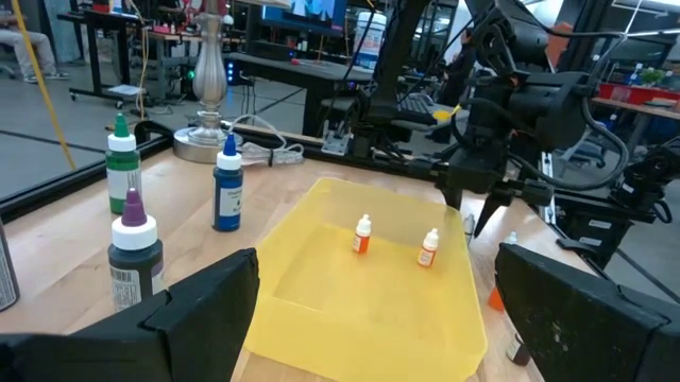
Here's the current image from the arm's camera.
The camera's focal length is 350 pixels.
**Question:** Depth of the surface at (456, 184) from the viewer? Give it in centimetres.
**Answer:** 39.9 centimetres

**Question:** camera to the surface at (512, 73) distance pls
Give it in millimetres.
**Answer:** 376 millimetres

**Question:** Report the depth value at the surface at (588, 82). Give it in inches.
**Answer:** 13.6 inches

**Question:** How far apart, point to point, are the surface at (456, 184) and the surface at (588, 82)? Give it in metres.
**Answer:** 0.165 metres

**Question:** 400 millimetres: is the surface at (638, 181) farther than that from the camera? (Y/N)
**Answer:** Y

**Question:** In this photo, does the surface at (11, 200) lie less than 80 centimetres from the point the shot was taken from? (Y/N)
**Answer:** Y

